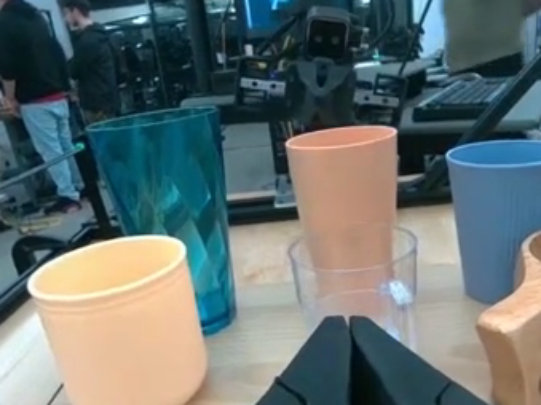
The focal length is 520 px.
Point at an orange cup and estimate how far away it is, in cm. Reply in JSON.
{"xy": [117, 393], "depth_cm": 27.9}
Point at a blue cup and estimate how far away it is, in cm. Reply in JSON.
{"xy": [508, 174], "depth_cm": 32.5}
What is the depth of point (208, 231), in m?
0.366
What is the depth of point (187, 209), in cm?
34.9
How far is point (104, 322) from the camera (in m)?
0.260
